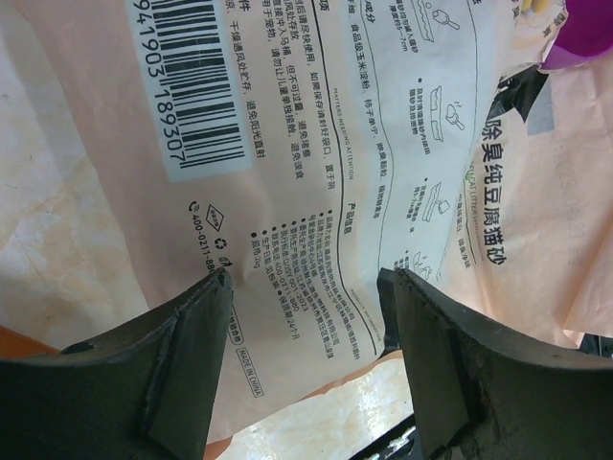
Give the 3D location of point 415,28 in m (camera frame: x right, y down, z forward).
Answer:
(0.044, -0.086, 0.158)

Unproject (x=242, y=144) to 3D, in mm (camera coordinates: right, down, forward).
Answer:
(-25, -32, 138)

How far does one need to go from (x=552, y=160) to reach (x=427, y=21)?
131mm

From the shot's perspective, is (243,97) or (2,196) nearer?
(243,97)

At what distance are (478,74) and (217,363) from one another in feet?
0.548

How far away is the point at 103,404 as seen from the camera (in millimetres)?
60

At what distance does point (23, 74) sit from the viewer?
0.158 m

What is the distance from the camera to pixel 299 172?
0.480ft

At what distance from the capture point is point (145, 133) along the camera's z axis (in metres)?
0.133

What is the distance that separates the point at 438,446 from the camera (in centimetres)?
9.7

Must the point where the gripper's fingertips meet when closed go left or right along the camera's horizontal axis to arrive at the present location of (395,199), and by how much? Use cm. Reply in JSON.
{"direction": "right", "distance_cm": 3.8}

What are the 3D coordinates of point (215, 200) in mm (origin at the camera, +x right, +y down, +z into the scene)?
(-37, -11, 142)

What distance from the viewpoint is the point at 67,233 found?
0.176 m

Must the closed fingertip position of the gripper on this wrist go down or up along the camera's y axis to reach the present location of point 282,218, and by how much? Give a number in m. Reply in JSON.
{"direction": "up", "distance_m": 0.024}

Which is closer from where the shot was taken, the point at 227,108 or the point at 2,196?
the point at 227,108

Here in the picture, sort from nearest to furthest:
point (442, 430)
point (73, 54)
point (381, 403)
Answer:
point (442, 430), point (73, 54), point (381, 403)

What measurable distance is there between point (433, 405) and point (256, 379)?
0.305ft

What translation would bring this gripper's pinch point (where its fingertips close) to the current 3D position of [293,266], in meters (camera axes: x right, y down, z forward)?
(-0.009, -0.003, 0.015)

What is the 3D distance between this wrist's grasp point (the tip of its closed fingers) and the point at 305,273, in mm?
20

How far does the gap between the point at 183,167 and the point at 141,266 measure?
1.92 inches

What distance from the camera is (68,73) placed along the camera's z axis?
13.1cm

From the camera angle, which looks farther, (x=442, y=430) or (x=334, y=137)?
(x=334, y=137)

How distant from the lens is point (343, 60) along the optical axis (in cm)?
14.7

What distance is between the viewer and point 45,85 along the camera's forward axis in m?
0.162

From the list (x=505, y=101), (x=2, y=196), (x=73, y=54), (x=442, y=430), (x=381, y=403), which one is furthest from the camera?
(x=381, y=403)

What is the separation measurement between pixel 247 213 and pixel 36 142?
104 millimetres

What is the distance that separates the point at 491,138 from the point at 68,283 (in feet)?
0.800
